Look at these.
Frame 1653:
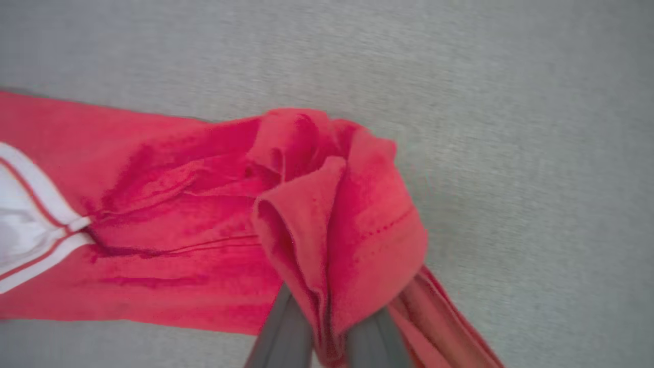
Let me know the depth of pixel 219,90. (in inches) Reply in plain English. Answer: I'd estimate 6.7 in.
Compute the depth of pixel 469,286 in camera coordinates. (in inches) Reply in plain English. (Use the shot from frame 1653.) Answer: It's roughly 6.1 in from the lens.
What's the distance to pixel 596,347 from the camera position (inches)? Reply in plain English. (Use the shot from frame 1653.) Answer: It's roughly 6.0 in from the lens.
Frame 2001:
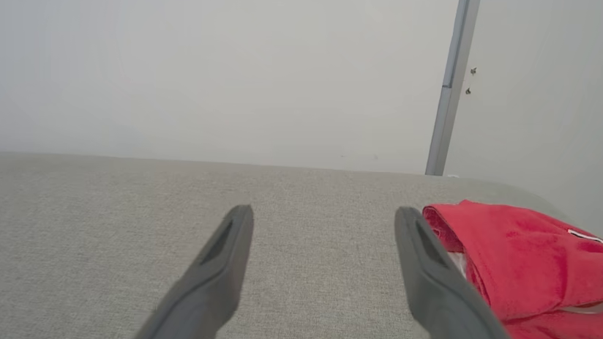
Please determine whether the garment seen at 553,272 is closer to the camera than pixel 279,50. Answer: yep
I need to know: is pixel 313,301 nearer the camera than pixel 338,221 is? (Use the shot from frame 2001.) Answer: yep
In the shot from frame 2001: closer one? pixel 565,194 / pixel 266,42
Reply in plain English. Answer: pixel 266,42
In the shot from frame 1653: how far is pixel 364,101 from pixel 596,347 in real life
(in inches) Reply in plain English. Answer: ~8.8 in
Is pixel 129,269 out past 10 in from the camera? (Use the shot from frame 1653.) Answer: nope
